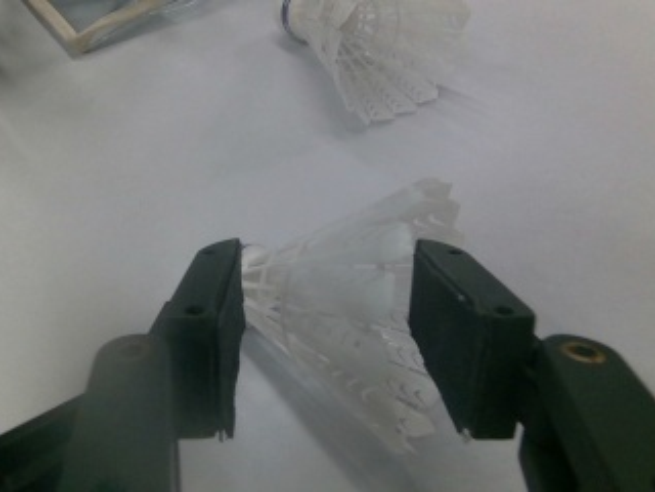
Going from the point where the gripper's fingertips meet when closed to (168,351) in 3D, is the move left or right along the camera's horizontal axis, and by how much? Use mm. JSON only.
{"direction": "left", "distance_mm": 23}

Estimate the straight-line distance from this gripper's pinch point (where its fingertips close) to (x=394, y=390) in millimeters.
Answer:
33

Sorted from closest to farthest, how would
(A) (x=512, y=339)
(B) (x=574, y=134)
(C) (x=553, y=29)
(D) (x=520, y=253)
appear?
(A) (x=512, y=339) < (D) (x=520, y=253) < (B) (x=574, y=134) < (C) (x=553, y=29)

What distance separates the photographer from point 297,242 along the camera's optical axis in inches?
6.47

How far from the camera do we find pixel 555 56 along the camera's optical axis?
221mm

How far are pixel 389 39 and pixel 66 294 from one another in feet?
0.603

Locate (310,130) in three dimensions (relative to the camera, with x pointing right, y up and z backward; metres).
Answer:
(-0.008, 0.053, -0.203)

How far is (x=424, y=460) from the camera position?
121mm

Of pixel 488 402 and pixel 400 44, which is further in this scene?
pixel 400 44

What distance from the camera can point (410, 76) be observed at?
218 mm

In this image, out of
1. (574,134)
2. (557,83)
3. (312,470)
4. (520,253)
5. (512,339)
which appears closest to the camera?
(512,339)

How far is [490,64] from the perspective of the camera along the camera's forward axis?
22.1cm

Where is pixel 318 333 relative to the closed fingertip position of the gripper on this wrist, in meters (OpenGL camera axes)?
(-0.002, -0.017, -0.017)

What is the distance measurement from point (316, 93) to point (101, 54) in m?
0.145

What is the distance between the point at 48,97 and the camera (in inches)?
9.36

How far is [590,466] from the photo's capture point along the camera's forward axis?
0.053 m

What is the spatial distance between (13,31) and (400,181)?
0.968 feet

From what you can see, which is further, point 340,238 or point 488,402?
point 340,238

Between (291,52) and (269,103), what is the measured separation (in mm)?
45

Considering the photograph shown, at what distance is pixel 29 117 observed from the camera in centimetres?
22.8

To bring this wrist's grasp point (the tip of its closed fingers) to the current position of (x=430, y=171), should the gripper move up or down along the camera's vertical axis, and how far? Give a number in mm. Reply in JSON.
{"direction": "up", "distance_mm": 38}

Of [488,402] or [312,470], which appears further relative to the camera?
[312,470]

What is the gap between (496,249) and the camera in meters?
0.159

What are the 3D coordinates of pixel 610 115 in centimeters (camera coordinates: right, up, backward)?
(11.6, 5.4, -19.4)

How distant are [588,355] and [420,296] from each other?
0.105ft

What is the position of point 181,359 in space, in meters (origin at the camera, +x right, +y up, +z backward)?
(-0.024, -0.018, -0.069)

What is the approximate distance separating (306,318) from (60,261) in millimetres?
108
